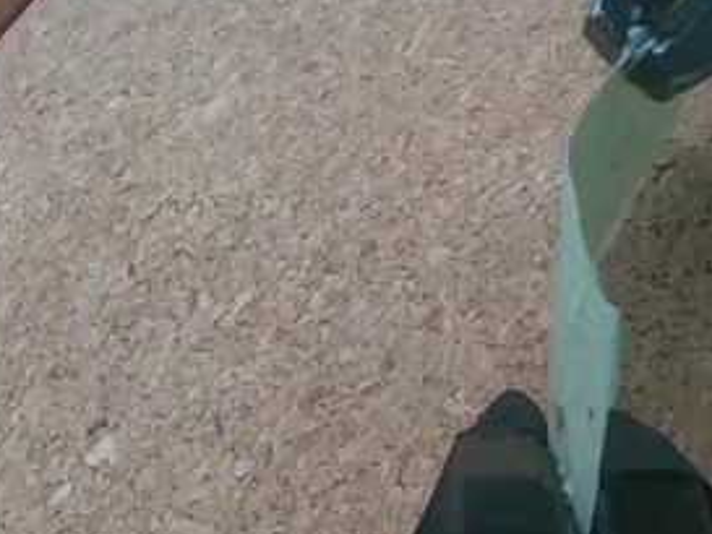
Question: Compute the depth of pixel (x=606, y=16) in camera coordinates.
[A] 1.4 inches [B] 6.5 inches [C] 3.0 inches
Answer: [C] 3.0 inches

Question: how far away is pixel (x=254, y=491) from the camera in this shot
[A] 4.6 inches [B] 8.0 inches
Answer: [A] 4.6 inches

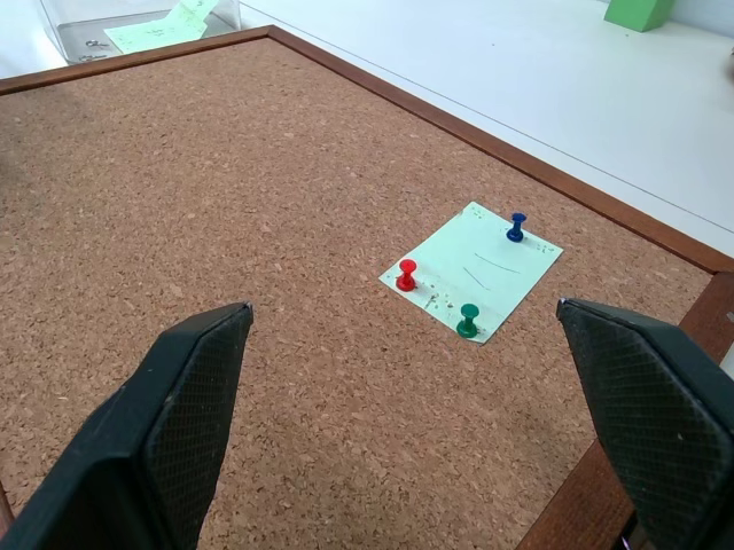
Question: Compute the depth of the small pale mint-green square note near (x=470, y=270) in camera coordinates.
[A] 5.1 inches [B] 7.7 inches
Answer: [B] 7.7 inches

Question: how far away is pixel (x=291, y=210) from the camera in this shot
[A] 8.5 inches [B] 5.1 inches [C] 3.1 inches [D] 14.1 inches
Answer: [A] 8.5 inches

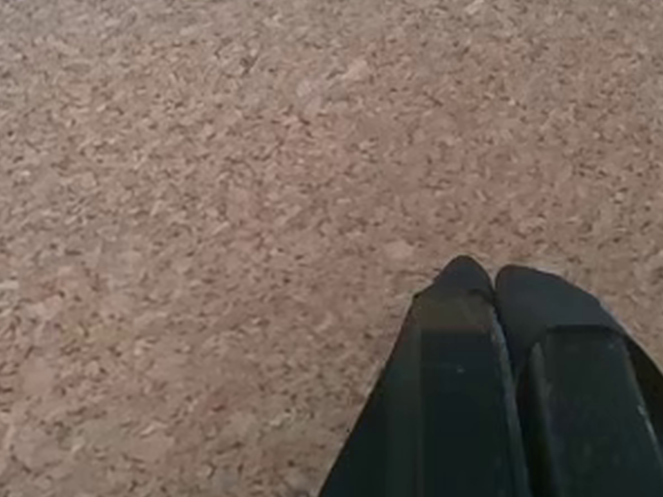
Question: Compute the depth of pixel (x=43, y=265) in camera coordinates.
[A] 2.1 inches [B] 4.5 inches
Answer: [B] 4.5 inches

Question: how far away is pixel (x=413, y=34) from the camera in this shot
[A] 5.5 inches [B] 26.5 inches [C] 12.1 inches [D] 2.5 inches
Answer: [A] 5.5 inches

